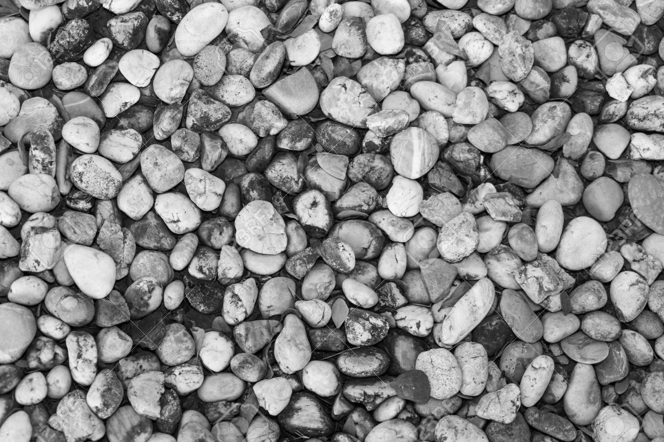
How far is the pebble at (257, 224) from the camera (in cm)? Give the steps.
Edge pixels: (261, 200), (261, 254)
Actual size: about 5.1 cm
Size in the image = 254 - 200 = 54 px
Focal length: about 1270 px
Depth = focal length * actual size / size in the image = 1270 * 5.1 / 54 = 119.9 cm
